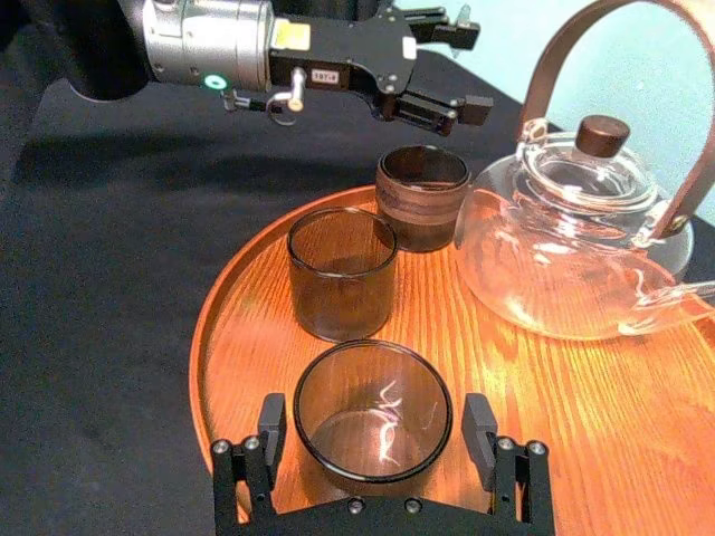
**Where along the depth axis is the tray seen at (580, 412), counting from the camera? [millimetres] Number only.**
246

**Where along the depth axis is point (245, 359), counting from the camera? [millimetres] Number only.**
266

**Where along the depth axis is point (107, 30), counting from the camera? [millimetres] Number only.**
276

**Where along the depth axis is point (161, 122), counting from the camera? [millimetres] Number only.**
524

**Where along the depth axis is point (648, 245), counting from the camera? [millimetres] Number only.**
233

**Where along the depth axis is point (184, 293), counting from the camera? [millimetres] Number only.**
311

